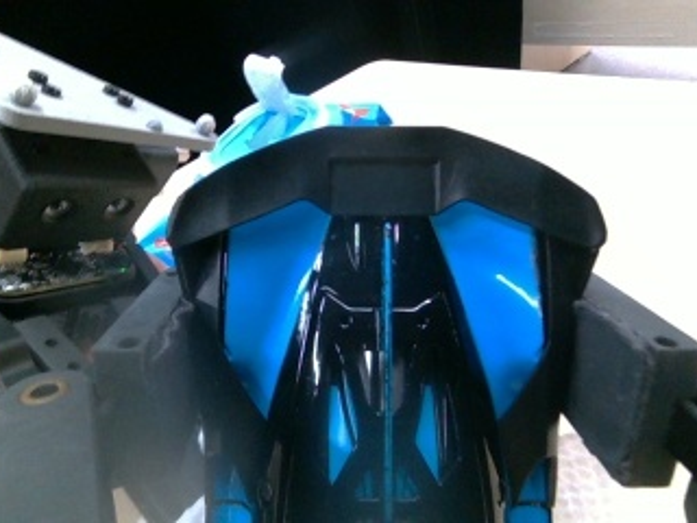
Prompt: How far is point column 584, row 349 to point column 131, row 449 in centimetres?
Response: about 6.9 cm

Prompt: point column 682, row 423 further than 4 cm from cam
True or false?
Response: true

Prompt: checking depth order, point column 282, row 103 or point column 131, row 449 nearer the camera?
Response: point column 131, row 449

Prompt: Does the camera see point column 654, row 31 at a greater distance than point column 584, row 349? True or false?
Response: true

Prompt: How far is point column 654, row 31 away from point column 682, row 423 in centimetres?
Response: about 169.1 cm

